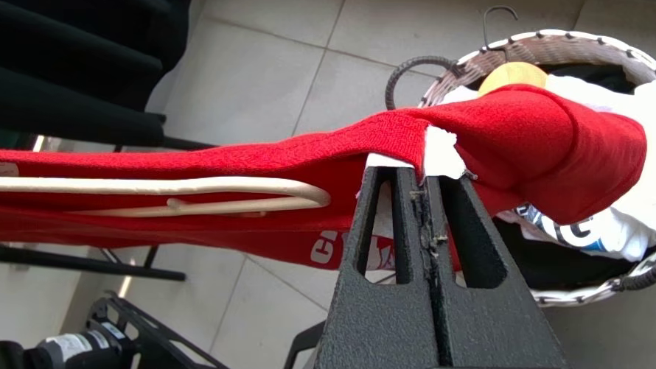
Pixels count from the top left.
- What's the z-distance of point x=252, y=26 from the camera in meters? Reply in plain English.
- About 1.48 m from the camera.
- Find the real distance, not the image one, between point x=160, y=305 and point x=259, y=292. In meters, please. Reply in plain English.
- I'd say 0.43 m.
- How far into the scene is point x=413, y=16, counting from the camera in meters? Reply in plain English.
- Somewhere near 1.12 m.
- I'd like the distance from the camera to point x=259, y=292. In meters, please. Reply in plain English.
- Somewhere near 1.32 m.
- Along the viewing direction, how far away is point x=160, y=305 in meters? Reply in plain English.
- It's about 1.56 m away.
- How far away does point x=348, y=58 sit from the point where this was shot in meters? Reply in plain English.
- 1.23 m from the camera.
